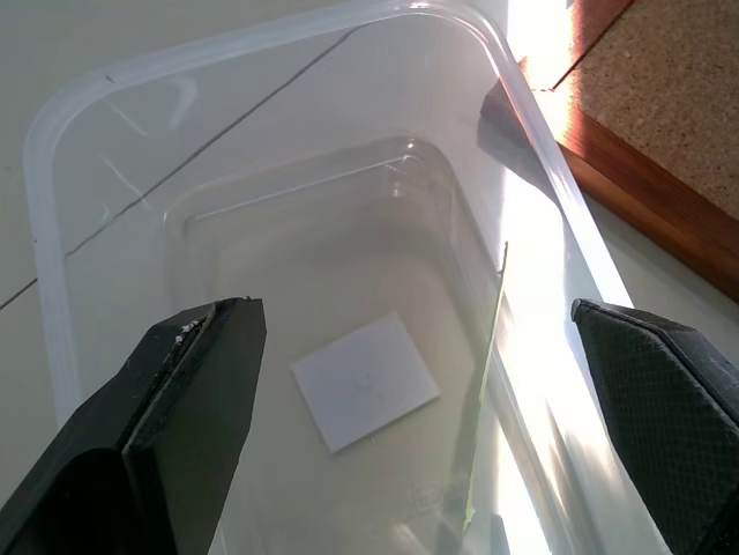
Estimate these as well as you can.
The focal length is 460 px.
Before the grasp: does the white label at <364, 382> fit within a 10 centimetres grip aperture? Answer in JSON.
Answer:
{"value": true}
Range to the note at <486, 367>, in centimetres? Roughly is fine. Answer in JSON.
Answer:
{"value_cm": 16}
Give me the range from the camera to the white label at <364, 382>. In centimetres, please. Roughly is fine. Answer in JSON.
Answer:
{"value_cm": 16}
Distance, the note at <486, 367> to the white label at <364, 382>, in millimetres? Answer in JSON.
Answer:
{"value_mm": 43}
